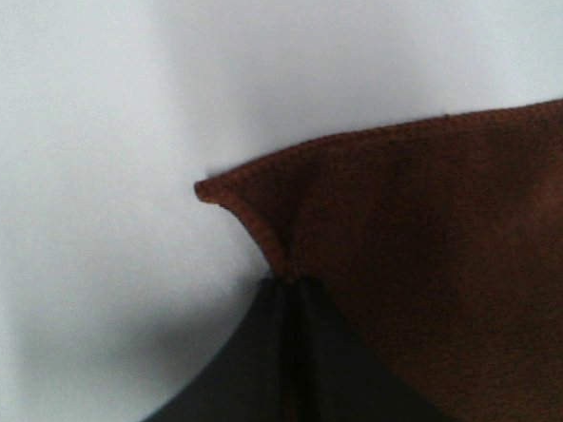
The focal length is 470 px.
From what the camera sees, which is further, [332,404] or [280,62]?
[280,62]

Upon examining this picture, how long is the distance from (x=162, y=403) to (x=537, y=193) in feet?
0.39

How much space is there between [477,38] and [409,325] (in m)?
0.08

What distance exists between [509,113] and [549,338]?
0.06 meters

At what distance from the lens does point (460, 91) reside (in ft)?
0.43

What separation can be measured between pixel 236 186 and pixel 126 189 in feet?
0.10

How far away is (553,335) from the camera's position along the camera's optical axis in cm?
12.6

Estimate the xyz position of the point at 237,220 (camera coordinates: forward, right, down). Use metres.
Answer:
(0.131, -0.012, 0.003)

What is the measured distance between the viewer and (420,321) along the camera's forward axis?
0.12 metres

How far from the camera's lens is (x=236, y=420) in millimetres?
64

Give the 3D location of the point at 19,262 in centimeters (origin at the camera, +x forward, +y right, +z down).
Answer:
(13.2, -7.2, 1.4)

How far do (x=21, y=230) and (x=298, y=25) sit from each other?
96 millimetres

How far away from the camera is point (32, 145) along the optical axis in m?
0.13

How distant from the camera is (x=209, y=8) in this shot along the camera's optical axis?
0.13 m

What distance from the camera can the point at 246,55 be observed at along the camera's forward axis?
0.13 metres

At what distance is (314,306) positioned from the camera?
0.331ft

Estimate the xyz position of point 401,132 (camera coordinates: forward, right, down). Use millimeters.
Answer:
(129, 33, -22)

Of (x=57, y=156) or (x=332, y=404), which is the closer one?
(x=332, y=404)

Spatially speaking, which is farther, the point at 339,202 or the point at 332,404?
the point at 339,202

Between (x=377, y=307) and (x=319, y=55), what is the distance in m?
0.07

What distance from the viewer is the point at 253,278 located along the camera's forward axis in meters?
0.13
